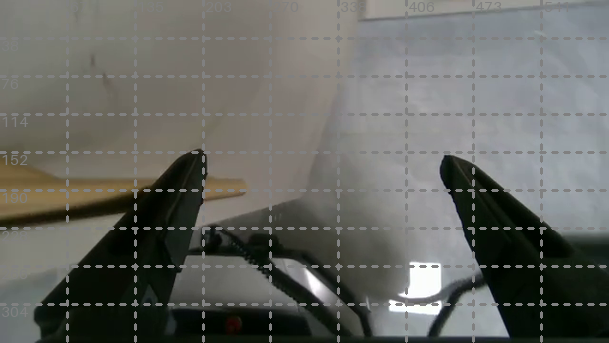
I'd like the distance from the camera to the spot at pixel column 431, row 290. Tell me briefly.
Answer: The camera is 709 millimetres from the spot at pixel column 431, row 290.
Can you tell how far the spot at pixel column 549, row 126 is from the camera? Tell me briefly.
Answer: The spot at pixel column 549, row 126 sits about 678 millimetres away.
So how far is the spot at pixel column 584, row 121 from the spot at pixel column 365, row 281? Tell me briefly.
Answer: Approximately 597 millimetres.
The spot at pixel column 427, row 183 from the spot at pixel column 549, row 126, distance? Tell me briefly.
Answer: It comes to 286 millimetres.
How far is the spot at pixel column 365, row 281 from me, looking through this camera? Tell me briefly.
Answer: Around 738 millimetres.
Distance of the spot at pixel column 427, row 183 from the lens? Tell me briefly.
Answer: Approximately 718 millimetres.
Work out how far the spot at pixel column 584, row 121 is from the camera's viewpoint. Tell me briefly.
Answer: Looks like 666 millimetres.
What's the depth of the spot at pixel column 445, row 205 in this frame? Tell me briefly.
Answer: It's about 708 millimetres away.
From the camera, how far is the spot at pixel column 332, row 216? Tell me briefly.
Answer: Somewhere near 755 millimetres.
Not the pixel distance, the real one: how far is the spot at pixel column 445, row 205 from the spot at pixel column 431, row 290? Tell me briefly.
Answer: approx 195 millimetres
